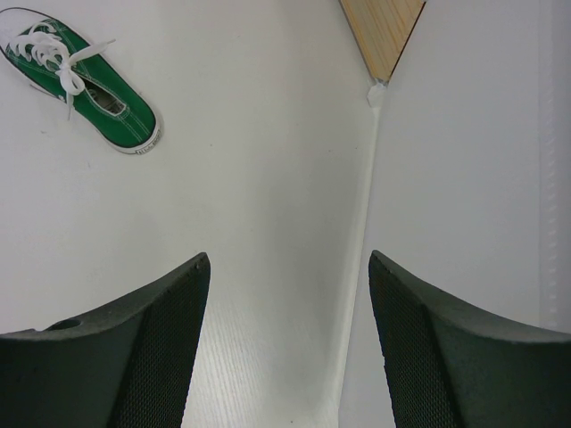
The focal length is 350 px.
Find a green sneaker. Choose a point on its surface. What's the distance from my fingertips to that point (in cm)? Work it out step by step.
Where the fingertips would meet: at (286, 259), depth ≈ 14.9 cm
Green sneaker: at (60, 64), depth ≈ 37.4 cm
Forward = object depth - fingertip depth = 37.4 - 14.9 = 22.5 cm
Right of the fingertips ≈ -24.7 cm
Down from the fingertips ≈ -18.2 cm
Straight-line distance = sqrt(forward^2 + right^2 + down^2) = sqrt(22.5^2 + (-24.7)^2 + (-18.2)^2) = 38.0 cm
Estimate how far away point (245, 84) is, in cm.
46.3
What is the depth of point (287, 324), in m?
0.389
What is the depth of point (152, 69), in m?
0.463
